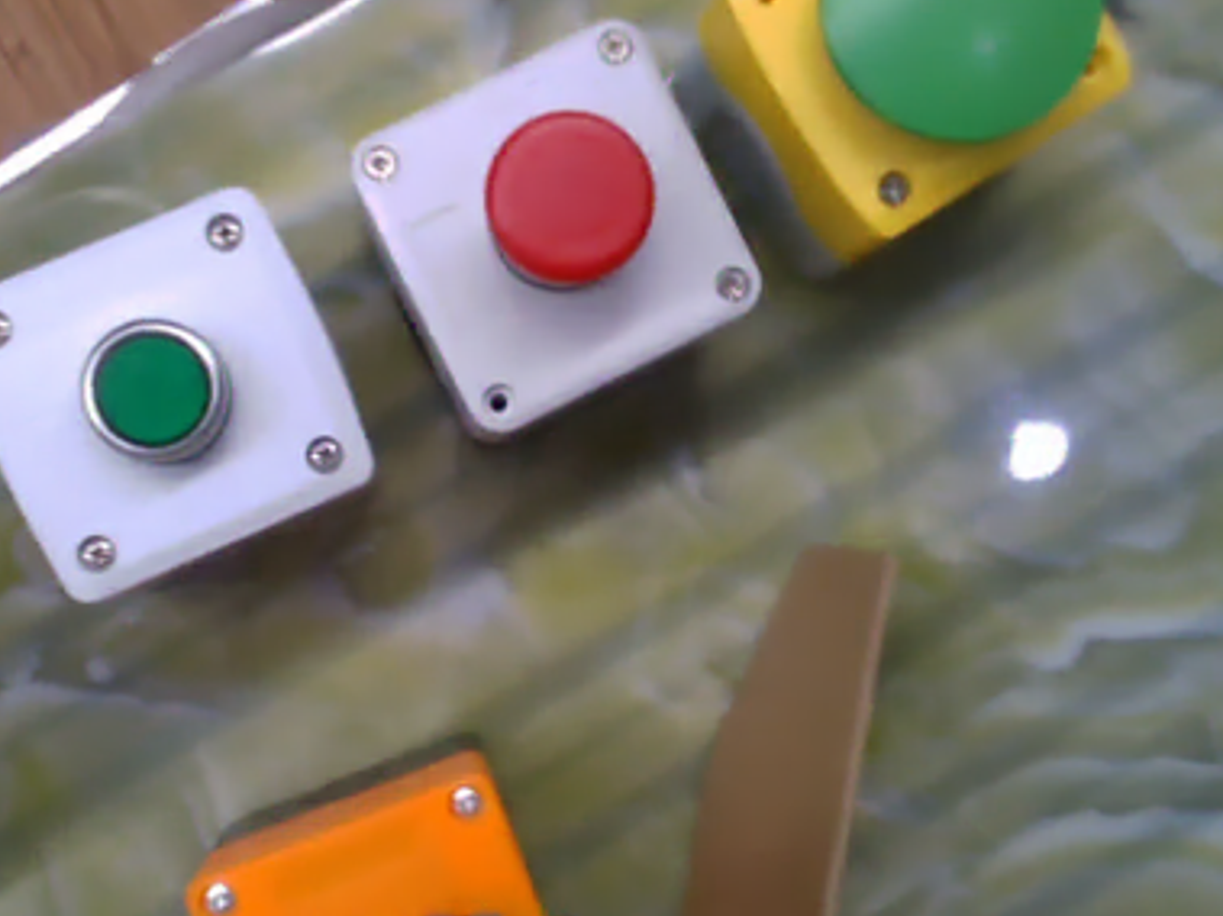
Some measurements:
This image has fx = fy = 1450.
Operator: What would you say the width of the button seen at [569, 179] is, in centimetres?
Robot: 3.3 centimetres
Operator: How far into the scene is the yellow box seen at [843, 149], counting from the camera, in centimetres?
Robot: 32.4 centimetres
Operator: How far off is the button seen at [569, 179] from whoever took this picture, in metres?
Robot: 0.290 metres
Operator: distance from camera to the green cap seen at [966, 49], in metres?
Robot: 0.306 metres
